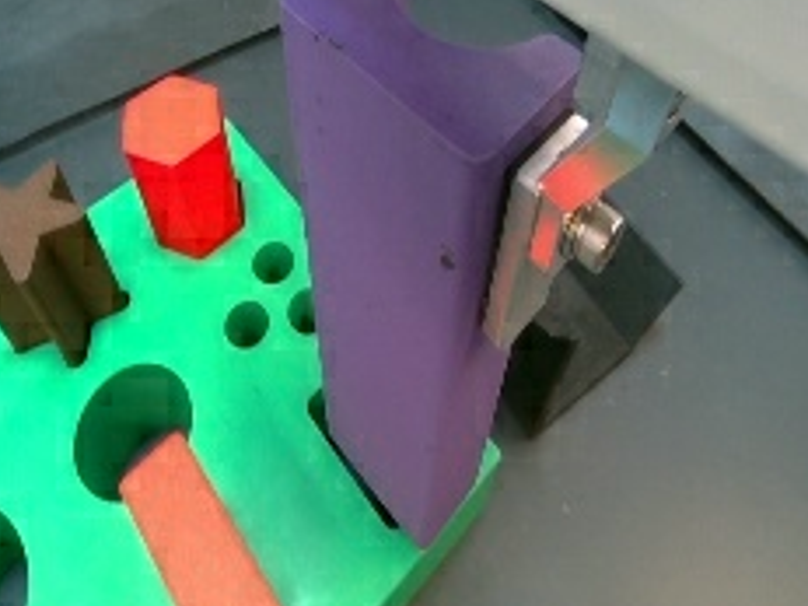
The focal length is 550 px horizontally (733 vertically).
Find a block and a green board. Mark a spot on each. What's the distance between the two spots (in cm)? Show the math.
Block: at (173, 134), depth ≈ 25.8 cm
Green board: at (222, 348), depth ≈ 26.7 cm
Offset across the image ≈ 7.9 cm
Depth offset = 26.7 - 25.8 = 0.9 cm
Total distance = sqrt(offset across the image^2 + depth offset^2) = sqrt(7.9^2 + 0.9^2) = 8.0 cm
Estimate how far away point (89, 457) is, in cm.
25.7
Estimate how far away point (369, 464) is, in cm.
21.5
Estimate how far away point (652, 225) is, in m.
0.372
